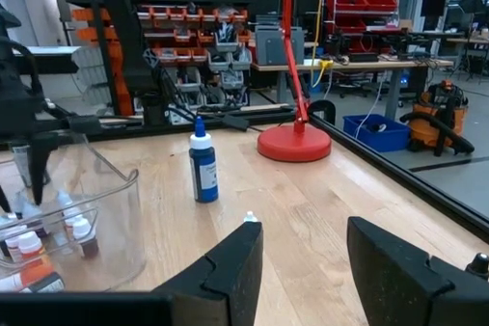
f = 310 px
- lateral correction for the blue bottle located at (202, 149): Left.
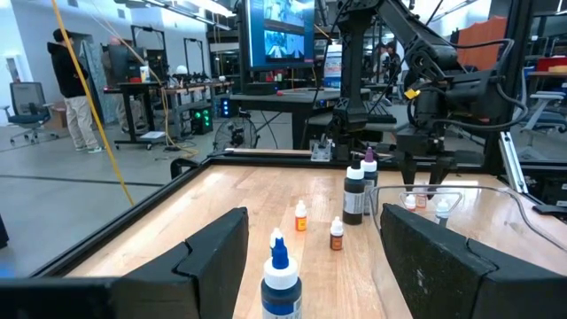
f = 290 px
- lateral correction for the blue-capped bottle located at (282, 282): Left.
